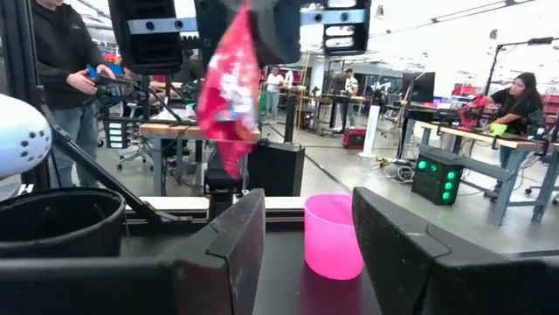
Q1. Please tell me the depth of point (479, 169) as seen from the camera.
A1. Close to 302.3 cm.

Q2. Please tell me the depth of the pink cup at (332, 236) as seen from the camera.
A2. Close to 48.5 cm.

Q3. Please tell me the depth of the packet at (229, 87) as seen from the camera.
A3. Close to 10.8 cm.

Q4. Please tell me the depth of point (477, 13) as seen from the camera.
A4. Close to 429.1 cm.

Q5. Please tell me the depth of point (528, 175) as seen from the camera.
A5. Close to 362.7 cm.

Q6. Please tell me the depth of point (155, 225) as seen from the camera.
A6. Close to 64.1 cm.

